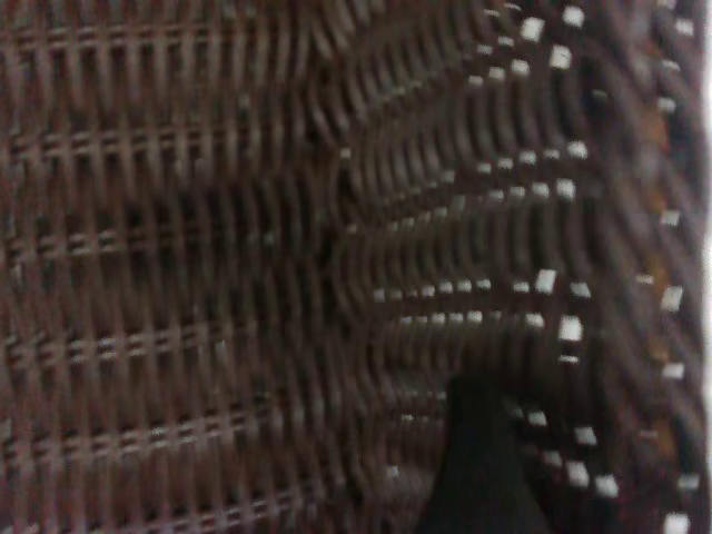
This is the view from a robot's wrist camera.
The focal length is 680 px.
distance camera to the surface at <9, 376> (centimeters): 17.2
